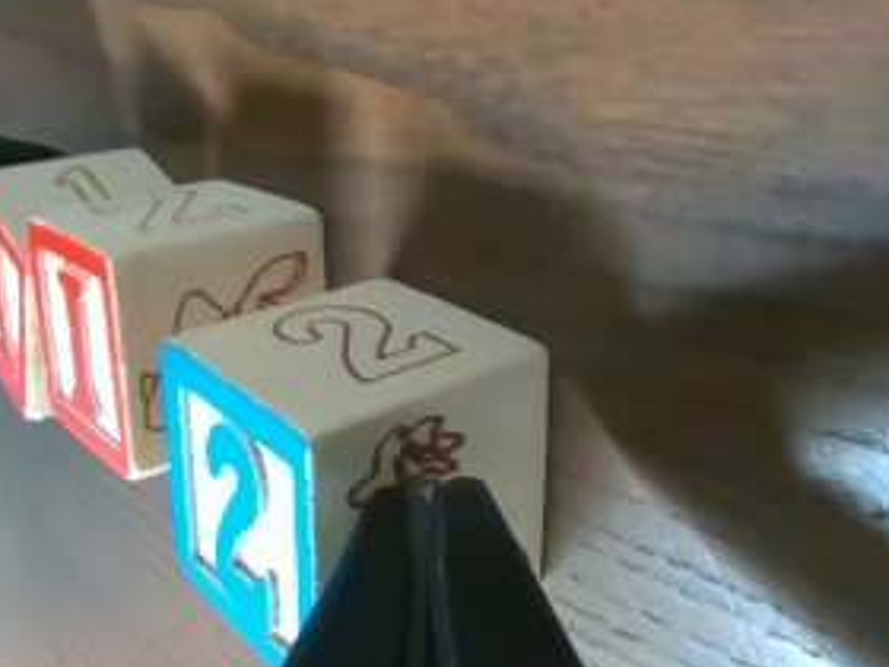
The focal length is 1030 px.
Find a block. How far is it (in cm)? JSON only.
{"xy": [357, 392], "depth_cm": 9.5}
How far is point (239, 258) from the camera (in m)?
0.130
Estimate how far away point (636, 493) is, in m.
0.101
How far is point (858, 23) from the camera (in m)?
0.076
